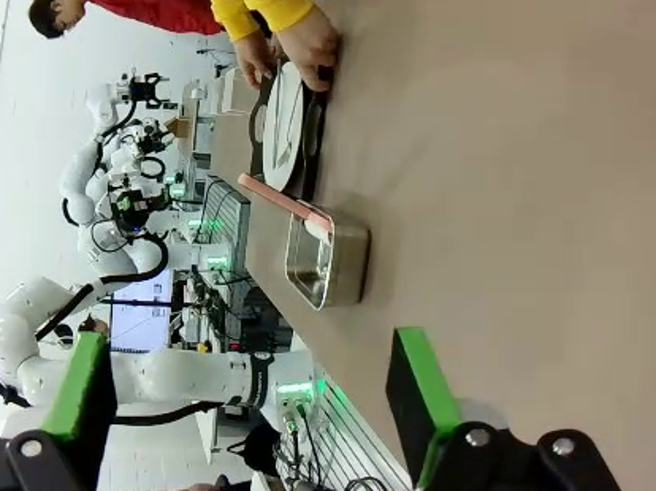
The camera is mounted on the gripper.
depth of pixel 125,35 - 4.08 metres
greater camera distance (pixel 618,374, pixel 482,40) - pixel 482,40
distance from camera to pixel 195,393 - 1.16 metres
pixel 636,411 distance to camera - 0.34 metres
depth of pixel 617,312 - 0.37 metres
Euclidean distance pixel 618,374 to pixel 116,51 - 4.47 metres
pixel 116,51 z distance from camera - 4.09 metres
